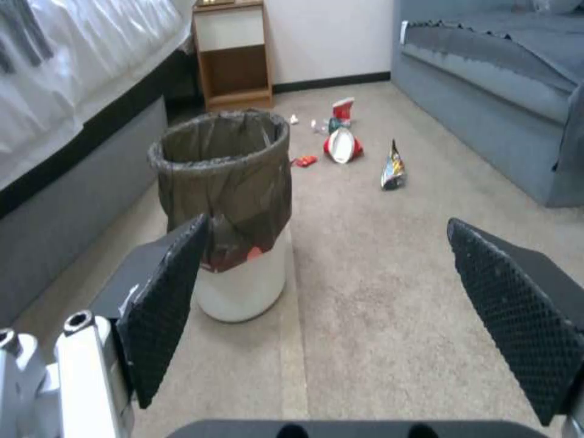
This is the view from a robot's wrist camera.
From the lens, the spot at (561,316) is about 7 centimeters away.
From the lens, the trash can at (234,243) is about 48 centimeters away.
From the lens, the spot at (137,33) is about 98 centimeters away.
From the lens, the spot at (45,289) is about 70 centimeters away.
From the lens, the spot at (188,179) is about 45 centimeters away.
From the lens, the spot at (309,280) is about 65 centimeters away.
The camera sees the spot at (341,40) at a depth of 187 centimeters.
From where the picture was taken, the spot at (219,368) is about 49 centimeters away.
